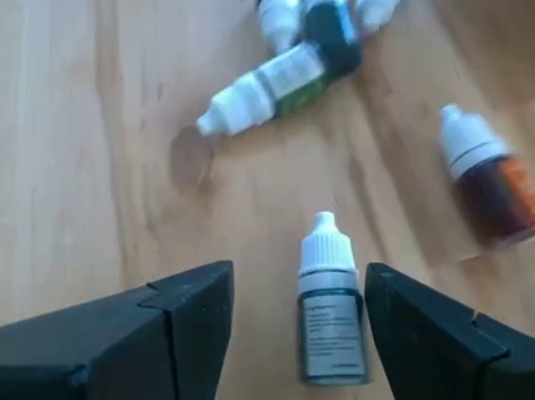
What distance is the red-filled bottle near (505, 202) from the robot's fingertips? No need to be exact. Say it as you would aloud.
Six centimetres.
